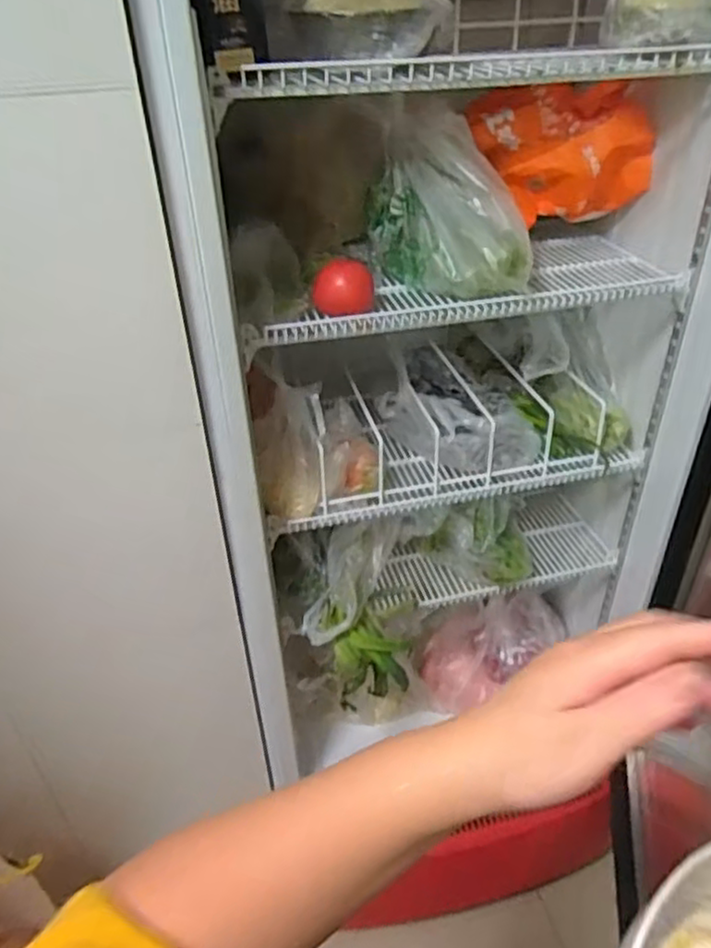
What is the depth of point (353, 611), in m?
0.93
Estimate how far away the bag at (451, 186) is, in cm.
80.4
